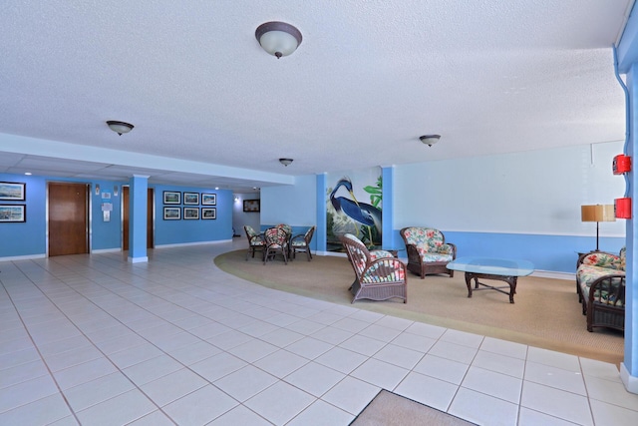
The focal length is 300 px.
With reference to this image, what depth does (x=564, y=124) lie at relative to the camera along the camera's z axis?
3.93m

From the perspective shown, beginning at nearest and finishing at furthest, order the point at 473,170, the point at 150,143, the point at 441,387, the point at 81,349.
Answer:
the point at 441,387
the point at 81,349
the point at 150,143
the point at 473,170

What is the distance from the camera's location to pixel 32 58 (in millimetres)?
2258

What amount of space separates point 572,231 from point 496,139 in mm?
2262

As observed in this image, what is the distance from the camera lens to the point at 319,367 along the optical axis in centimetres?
234

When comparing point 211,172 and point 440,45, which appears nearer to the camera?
point 440,45

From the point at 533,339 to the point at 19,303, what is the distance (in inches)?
238

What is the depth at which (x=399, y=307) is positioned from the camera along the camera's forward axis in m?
3.78

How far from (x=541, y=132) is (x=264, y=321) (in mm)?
4613

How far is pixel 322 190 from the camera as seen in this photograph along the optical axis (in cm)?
855

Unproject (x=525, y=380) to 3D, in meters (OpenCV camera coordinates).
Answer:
(1.50, 1.22, 2.16)

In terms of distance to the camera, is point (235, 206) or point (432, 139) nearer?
point (432, 139)

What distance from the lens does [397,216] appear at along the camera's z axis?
282 inches

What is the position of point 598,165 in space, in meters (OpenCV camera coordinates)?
(4.67, -0.80, 4.97)

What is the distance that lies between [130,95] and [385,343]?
3.48 m

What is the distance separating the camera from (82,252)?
845 cm

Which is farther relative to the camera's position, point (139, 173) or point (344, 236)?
point (139, 173)

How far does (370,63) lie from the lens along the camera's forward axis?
2363 mm

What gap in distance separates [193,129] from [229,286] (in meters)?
2.50

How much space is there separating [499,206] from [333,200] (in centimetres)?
407

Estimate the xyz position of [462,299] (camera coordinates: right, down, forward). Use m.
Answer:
(1.96, 1.19, 4.07)

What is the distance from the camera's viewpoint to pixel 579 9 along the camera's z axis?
5.73ft

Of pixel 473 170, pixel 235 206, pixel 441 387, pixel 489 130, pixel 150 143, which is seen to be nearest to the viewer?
pixel 441 387
